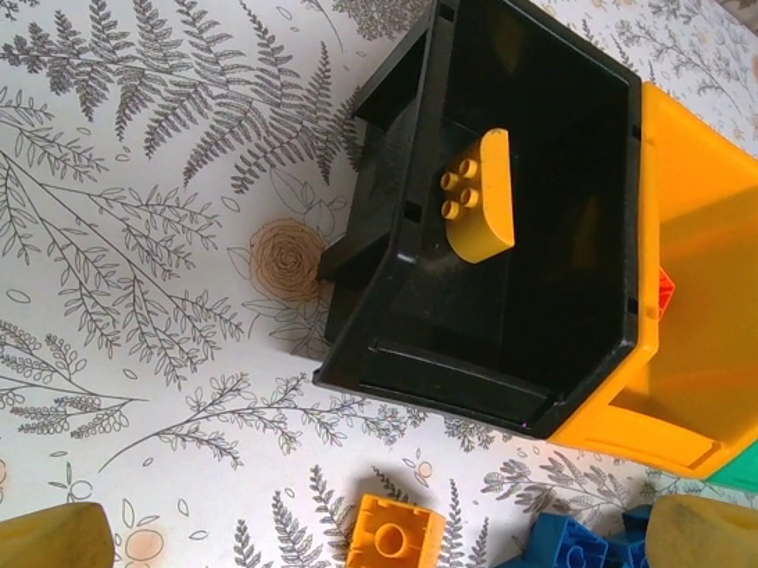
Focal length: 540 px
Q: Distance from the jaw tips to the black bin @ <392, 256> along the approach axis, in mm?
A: The black bin @ <392, 256>: 102 millimeters.
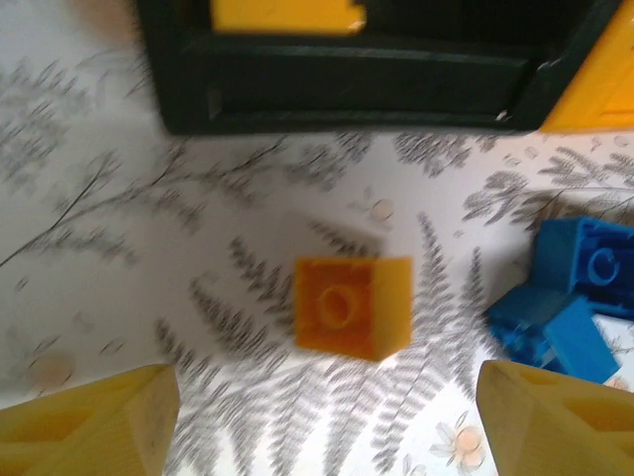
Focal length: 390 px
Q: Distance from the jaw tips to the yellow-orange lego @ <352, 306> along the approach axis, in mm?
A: The yellow-orange lego @ <352, 306>: 31 millimeters.
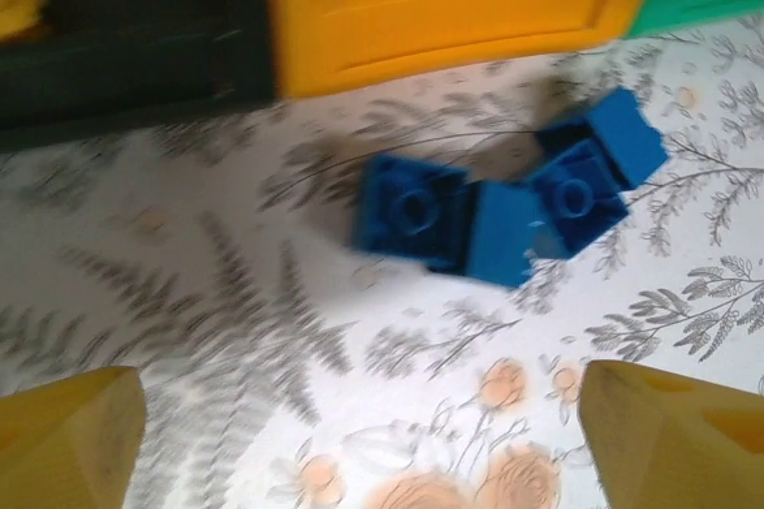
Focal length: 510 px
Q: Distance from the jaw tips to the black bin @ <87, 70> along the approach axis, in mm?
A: The black bin @ <87, 70>: 55 millimeters.
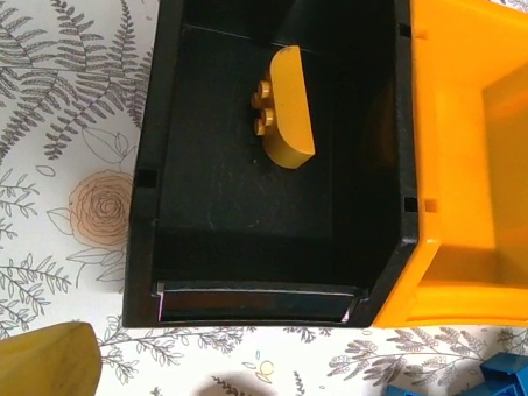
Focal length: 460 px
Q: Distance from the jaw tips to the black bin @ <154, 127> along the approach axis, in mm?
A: The black bin @ <154, 127>: 92 millimeters.
